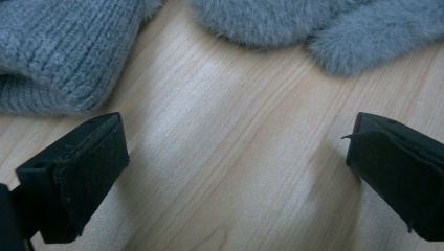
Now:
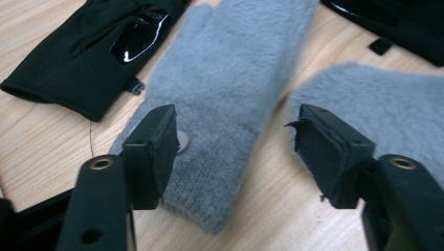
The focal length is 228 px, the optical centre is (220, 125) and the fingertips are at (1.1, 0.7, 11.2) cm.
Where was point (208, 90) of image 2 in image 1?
out of view
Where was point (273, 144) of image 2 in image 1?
[178, 23]
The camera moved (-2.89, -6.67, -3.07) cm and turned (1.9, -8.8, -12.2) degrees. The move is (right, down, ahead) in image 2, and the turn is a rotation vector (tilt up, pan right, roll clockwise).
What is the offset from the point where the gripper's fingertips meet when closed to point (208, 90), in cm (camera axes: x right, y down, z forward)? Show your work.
In image 1: out of view, so can't triangulate
Depth ≈ 13.4 cm
Right of the camera = (x - centre x) × depth / focal length = (208 - 220) × 13.4 / 228 = -0.7 cm
Down from the camera = (y - centre y) × depth / focal length = (90 - 125) × 13.4 / 228 = -2.1 cm
Offset = (right, down, depth) - fingertips = (-0.7, -2.1, 13.4) - (1.1, 0.7, 11.2) = (-1.8, -2.8, 2.2) cm
If I closed now, would that point be between the fingertips? no
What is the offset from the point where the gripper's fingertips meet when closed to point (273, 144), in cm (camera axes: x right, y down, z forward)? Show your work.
In image 1: (178, 23)
Lens distortion: small
Without the rotation = (178, 23) rotated by (-1.9, 8.8, 12.2) degrees = (235, 30)
Parallax in y = 30 - 144 = -114 px
Pixels from centre = 30 - 125 = -95 px
Depth = (focal length × move down - pixels from centre × move ahead) / parallax = (228 × (-6.67) - (-95) × (-3.07)) / (-114) = (-1520.76 - 291.65) / (-114) = -1812.41 / (-114) = 15.9 cm
Right of the camera = (x - centre x) × depth / focal length = (273 - 220) × 15.9 / 228 = 3.7 cm
Down from the camera = (y - centre y) × depth / focal length = (144 - 125) × 15.9 / 228 = 1.3 cm
Offset = (right, down, depth) - fingertips = (3.7, 1.3, 15.9) - (1.1, 0.7, 11.2) = (2.6, 0.6, 4.7) cm
If I closed now, would that point be between the fingertips? no
